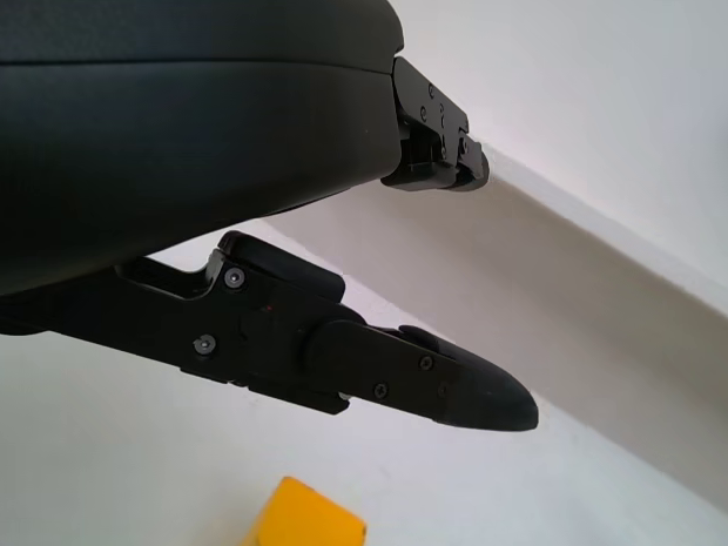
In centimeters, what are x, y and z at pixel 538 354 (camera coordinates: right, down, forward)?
(17.2, 8.0, 45.4)

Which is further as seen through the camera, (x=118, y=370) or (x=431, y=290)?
(x=431, y=290)

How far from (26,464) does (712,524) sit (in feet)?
1.785

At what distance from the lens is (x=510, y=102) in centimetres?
48.2

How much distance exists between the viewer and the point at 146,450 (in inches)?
9.80

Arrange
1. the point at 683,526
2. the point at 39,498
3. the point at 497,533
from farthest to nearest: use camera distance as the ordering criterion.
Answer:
the point at 683,526 → the point at 497,533 → the point at 39,498

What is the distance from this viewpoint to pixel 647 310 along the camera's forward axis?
0.433 metres

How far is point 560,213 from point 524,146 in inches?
4.13

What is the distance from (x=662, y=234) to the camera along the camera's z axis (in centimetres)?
47.2

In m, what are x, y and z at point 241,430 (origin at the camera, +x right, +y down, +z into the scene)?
(-0.074, 0.095, 0.276)

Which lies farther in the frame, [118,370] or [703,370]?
[703,370]

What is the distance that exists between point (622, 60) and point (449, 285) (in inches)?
11.83

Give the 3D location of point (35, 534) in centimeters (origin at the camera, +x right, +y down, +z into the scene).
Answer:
(-15.1, 12.1, 21.0)

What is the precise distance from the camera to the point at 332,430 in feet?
0.984

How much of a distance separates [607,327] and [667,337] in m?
0.055

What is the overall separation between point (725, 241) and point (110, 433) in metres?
0.578

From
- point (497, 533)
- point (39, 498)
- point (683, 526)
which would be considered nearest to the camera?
point (39, 498)

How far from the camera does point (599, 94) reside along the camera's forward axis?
48.0cm

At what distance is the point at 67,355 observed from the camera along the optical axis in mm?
267

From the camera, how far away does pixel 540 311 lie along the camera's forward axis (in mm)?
451

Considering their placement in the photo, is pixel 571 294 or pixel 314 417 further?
pixel 571 294

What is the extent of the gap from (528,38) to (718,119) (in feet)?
0.700

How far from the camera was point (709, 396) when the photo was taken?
0.447 meters
